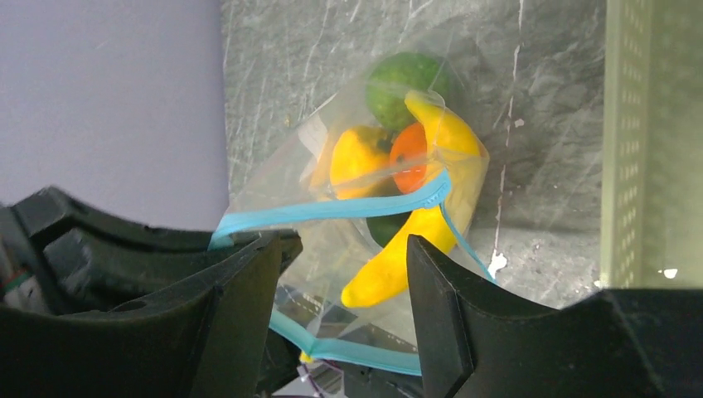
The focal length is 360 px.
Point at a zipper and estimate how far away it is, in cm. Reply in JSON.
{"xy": [362, 207], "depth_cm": 17.2}
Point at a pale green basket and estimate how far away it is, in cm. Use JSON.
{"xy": [652, 134], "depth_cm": 24.3}
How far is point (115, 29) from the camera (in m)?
0.523
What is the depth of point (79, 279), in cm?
10.2
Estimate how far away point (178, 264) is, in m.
0.140
